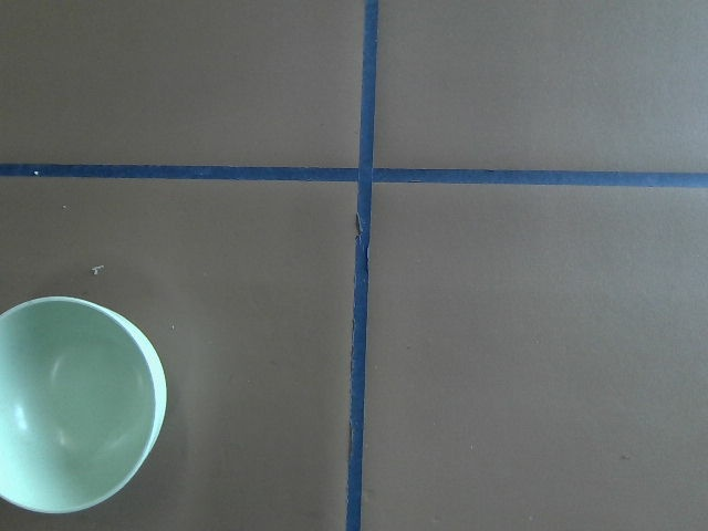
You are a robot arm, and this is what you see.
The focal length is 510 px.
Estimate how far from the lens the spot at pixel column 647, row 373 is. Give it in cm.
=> about 35.5cm
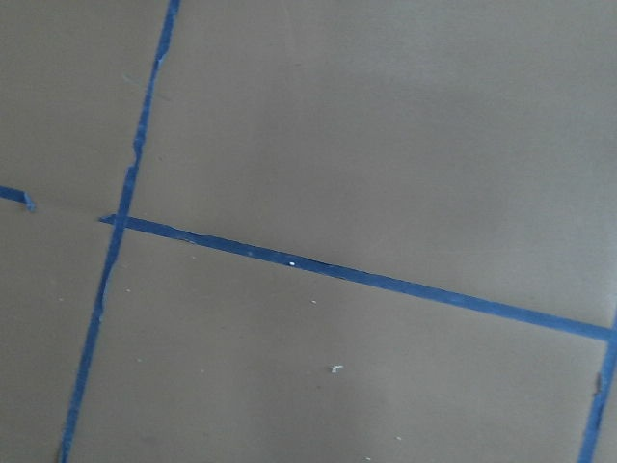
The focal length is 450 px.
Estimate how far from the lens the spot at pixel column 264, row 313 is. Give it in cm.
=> about 35.9cm
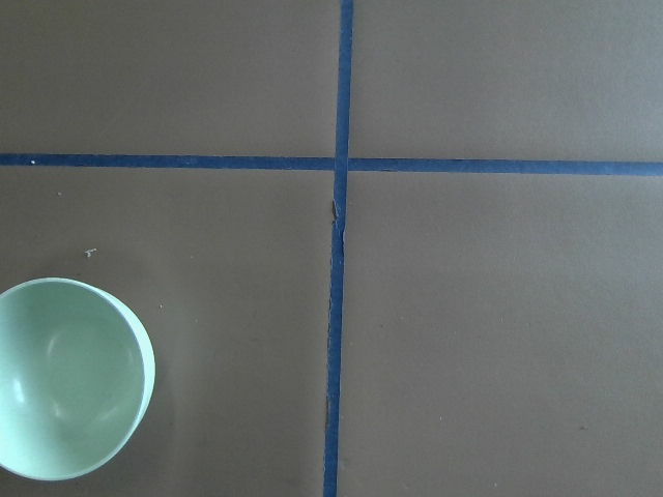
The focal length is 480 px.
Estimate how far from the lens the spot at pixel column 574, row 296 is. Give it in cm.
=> about 35.9cm
